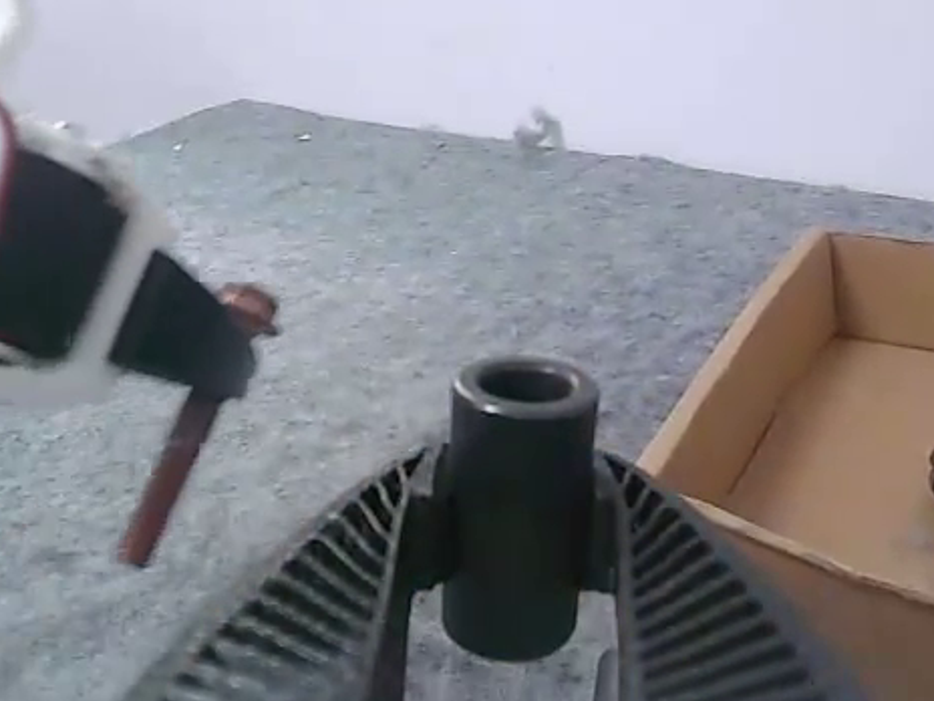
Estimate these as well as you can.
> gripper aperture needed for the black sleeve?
approximately 1.7 centimeters
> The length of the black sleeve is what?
approximately 3.9 centimeters
